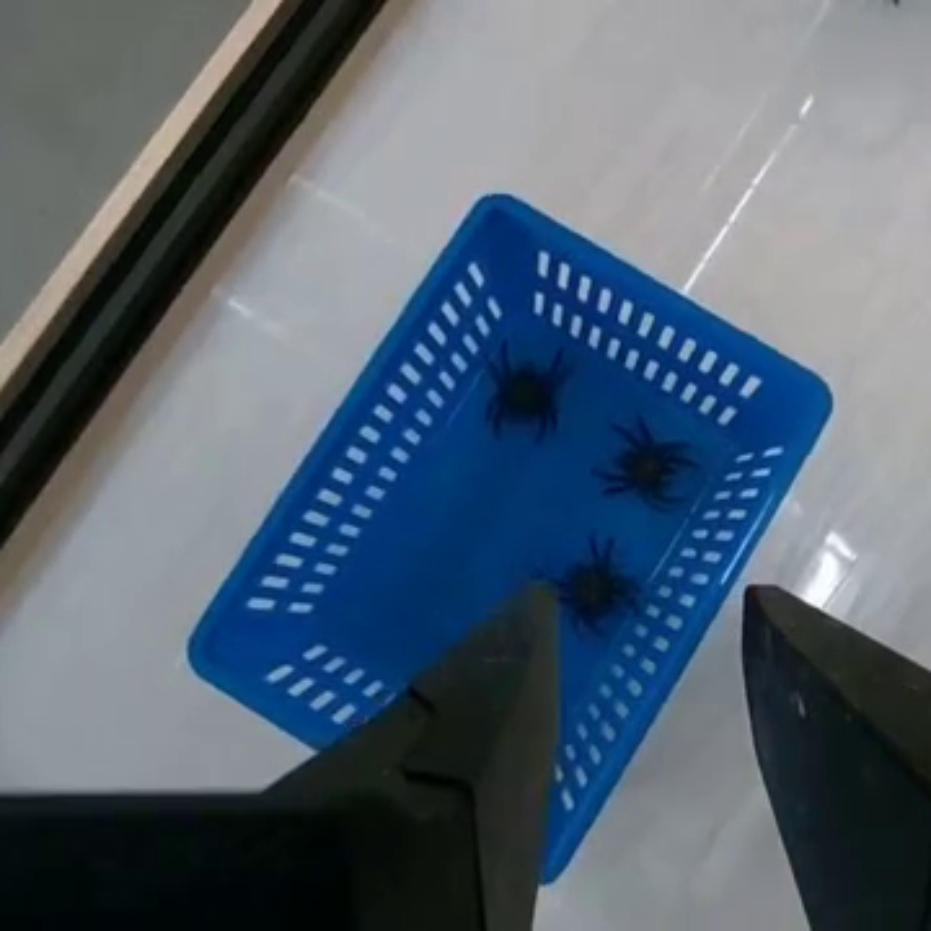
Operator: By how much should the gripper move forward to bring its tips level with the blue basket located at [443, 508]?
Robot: 15.7 cm from the fingertips.
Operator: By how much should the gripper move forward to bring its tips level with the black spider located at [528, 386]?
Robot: 17.4 cm from the fingertips.
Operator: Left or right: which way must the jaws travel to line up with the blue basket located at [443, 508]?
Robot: That's left.
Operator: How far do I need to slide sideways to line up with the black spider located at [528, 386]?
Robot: Probably 2.7 cm to the left.
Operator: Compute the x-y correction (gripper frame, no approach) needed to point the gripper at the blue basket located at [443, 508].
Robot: Move 5.5 cm to the left and 4.9 cm down.
